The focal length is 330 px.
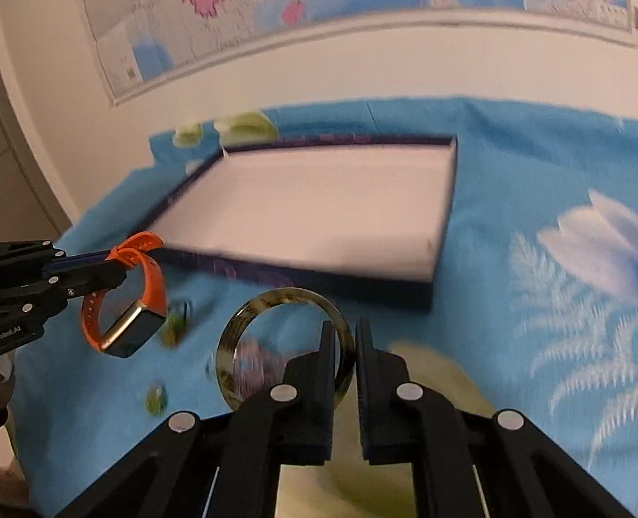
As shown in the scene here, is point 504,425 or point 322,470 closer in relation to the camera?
point 504,425

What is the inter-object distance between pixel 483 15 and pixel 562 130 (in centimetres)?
15.6

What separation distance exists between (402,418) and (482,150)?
325mm

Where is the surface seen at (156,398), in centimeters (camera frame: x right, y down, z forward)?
(-11.3, 9.6, 19.0)

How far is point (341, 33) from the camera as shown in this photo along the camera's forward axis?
32.8 centimetres

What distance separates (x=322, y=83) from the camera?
1.275 feet

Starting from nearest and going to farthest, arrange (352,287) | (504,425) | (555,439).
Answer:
(504,425) → (555,439) → (352,287)

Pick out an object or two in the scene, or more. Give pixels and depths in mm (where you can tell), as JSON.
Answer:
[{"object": "blue floral cloth", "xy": [580, 255], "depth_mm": 177}, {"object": "watch", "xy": [133, 312], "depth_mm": 153}, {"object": "mottled bangle", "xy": [256, 324]}, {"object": "tray", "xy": [330, 217], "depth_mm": 282}]

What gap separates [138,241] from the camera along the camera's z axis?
17.7 cm

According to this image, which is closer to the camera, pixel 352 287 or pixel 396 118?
pixel 352 287

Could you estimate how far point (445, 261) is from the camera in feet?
0.706

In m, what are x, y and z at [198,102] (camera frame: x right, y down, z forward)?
(-0.214, -0.268, 0.493)

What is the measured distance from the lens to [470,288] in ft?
0.633

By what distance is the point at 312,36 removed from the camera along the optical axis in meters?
0.344

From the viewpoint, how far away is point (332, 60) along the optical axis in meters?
0.359

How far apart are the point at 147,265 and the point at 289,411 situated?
13.5 centimetres

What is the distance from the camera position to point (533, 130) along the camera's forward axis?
28.4 cm

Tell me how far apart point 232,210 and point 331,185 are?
4.18 inches
